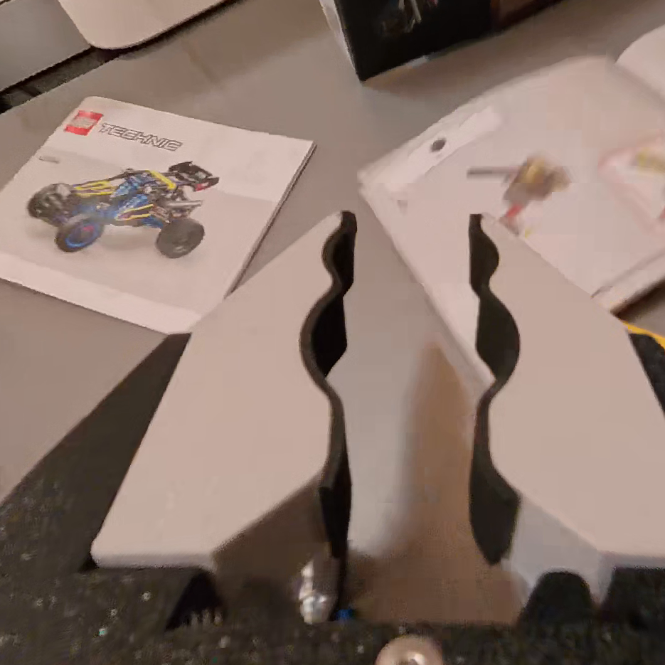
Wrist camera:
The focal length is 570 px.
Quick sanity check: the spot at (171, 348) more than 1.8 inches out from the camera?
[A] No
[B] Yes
[B] Yes
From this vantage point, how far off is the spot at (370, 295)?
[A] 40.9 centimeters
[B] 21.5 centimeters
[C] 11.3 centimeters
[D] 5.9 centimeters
[B] 21.5 centimeters
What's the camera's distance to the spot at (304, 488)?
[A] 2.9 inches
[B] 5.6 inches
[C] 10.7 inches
[A] 2.9 inches
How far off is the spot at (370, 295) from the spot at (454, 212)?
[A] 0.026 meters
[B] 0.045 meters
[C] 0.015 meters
[B] 0.045 meters
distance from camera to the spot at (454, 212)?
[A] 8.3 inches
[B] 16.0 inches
[A] 8.3 inches
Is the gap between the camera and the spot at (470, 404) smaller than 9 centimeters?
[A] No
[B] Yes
[A] No
